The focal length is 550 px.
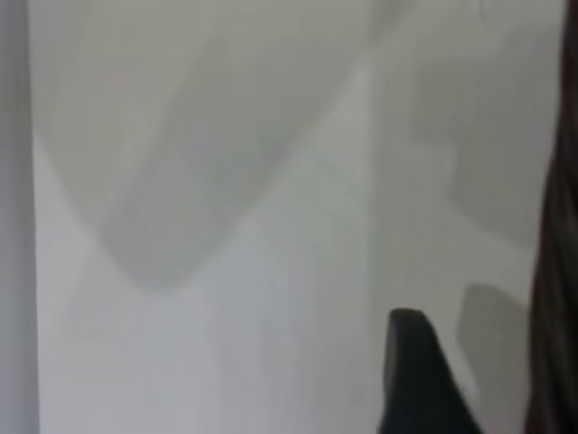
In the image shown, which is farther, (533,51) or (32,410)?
(32,410)

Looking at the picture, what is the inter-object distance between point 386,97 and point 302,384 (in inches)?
4.97

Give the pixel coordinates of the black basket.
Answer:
[553, 298]

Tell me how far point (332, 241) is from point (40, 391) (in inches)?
8.71

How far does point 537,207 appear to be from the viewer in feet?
0.62

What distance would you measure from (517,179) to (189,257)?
0.517 ft

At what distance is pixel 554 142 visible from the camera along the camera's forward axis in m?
0.19

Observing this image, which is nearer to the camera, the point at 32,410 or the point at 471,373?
the point at 471,373

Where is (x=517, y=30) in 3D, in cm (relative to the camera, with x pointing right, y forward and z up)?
(7.8, 19.7, 6.8)

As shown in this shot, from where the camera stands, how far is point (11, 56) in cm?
35.7

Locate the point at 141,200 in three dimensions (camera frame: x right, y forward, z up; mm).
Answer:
(-82, 297, 13)

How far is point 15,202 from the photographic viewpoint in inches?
13.98

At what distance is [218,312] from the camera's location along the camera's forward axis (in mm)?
267

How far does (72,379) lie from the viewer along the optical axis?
1.067 feet

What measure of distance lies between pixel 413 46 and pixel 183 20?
12.5 cm

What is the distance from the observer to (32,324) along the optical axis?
346 mm

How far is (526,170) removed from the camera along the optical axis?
194 millimetres
